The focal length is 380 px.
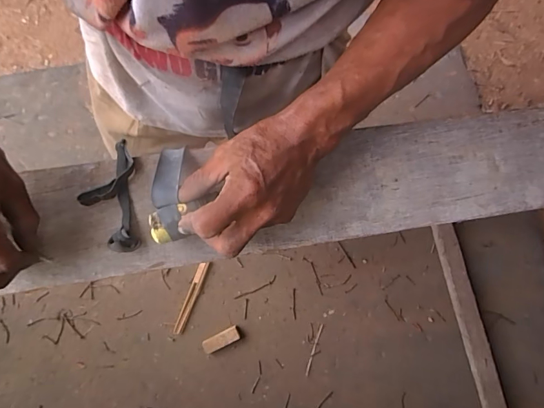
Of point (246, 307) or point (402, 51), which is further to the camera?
point (246, 307)

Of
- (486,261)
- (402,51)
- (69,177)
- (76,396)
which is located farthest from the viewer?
(486,261)

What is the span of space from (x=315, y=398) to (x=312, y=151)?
976 mm

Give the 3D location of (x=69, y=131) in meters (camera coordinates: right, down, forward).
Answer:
(-0.665, -0.238, 1.220)

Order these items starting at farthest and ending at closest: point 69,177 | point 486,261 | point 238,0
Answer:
point 486,261 > point 69,177 > point 238,0

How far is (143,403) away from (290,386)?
1.386 ft

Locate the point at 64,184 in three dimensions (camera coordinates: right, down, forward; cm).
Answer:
(-20.3, -1.9, 36.4)

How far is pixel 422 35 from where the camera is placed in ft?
1.038

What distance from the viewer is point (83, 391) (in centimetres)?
105.9

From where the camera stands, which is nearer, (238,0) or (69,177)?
(238,0)

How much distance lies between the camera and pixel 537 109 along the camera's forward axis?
424 millimetres

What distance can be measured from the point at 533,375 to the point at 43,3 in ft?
6.360

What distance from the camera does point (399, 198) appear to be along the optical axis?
1.303 ft

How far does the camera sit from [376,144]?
402 millimetres

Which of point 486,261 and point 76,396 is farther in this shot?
point 486,261

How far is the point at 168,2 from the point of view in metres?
0.257

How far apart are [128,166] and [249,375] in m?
0.913

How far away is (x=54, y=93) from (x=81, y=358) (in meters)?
0.848

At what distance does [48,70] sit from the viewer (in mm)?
1244

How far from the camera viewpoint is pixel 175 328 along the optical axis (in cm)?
110.6

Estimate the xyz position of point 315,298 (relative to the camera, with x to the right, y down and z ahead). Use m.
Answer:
(0.132, 0.291, 1.162)

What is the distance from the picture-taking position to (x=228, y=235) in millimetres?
318

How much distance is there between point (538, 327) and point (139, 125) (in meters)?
1.221
